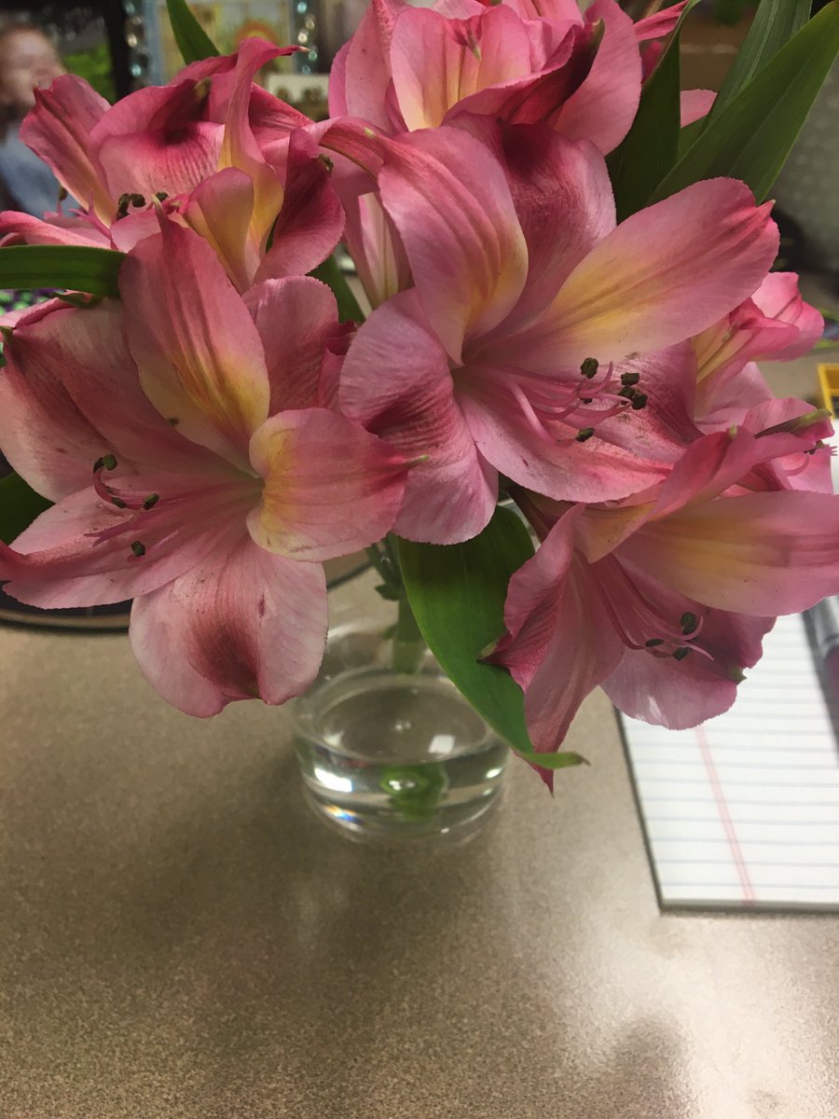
I'm about to grab the pink petal at (659, 278). How wide is it? Reply in plain English. Answer: Roughly 26 mm.
What's the actual width across the pink flower at (532, 313)? Reply in plain English. Answer: Probably around 94 mm.
Let me know whether the clear glass vase at (392, 737) exceeds 30 mm in width. Answer: yes
depth from camera for the green leaf at (475, 619)
Reply in plain English. Answer: Around 287 mm.
